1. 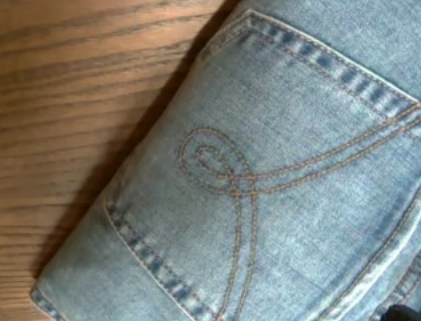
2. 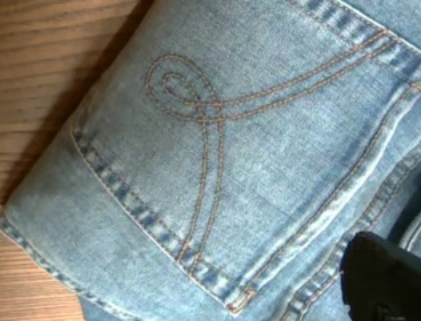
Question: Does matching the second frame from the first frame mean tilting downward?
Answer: Yes

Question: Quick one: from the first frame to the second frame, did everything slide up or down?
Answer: Up

